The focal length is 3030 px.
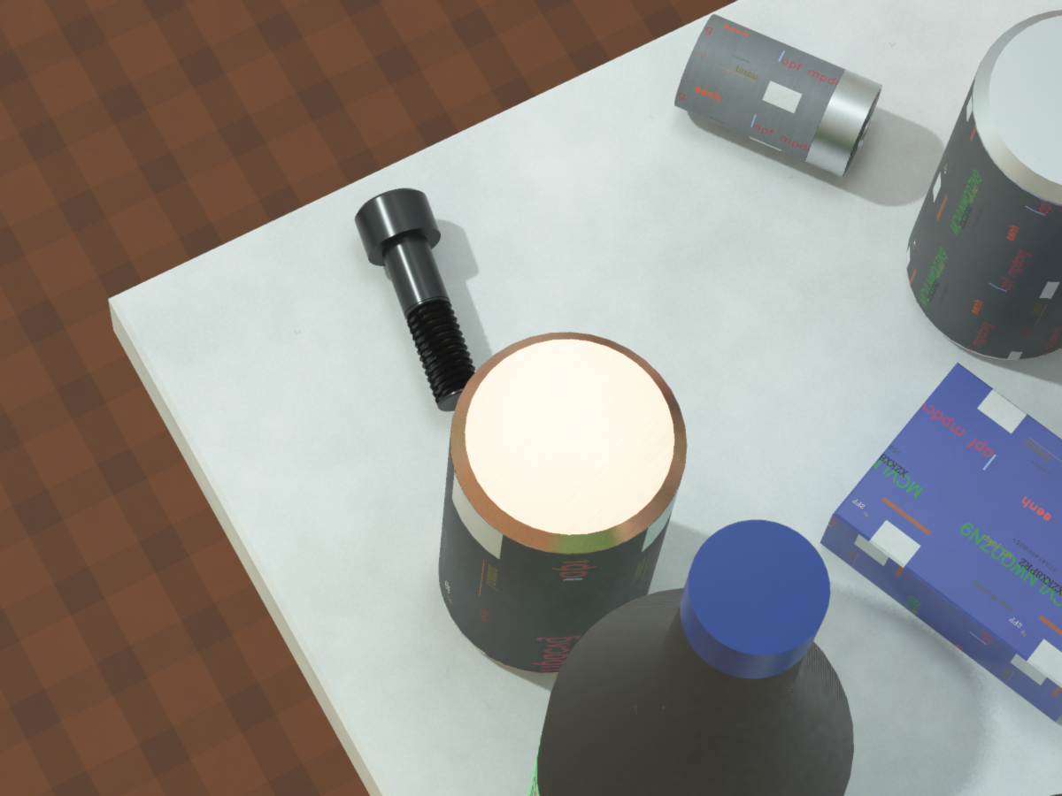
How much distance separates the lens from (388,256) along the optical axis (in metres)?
0.97

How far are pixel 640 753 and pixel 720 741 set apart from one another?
0.02 metres

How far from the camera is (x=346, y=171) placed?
1890mm

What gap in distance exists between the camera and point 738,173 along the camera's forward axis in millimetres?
1009

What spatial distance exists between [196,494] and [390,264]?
2.799ft

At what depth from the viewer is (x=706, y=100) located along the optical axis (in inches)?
39.08

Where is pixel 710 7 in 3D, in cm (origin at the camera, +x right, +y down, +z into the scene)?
(11.5, -25.1, 194.8)

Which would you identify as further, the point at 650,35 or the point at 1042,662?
the point at 650,35

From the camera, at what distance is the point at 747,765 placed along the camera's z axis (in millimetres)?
697

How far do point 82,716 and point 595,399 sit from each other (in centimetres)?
96.5

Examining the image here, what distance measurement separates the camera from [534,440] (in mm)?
838

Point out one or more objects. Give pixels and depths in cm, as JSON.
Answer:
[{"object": "can", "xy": [556, 493], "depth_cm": 83.2}, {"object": "bottle", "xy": [706, 684], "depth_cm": 66.0}]

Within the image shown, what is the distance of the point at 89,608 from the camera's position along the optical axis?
1.77 meters

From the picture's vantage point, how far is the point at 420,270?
3.172 ft

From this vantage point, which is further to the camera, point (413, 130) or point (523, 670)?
point (413, 130)

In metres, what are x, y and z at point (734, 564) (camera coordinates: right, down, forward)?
(0.043, 0.035, 0.638)

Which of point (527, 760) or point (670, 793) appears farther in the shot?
point (527, 760)

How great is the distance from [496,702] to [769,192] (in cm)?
19.9
